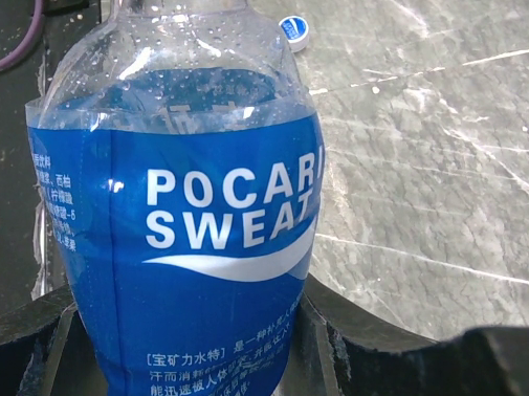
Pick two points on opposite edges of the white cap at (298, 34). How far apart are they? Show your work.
Physical span ≈ 3.2 cm
Endpoints: (289, 15), (304, 46)
Apparent span = sqrt((304 - 289)^2 + (46 - 15)^2) = 34 px
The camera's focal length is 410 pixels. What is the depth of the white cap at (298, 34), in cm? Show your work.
Distance = focal length * physical span / apparent span = 410 * 3.2 / 34 = 38.6 cm
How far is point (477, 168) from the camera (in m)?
0.332
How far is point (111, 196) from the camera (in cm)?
6.6
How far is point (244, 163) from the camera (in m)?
0.063
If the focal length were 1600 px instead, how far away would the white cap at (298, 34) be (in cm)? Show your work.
Distance = focal length * physical span / apparent span = 1600 * 3.2 / 34 = 150.6 cm
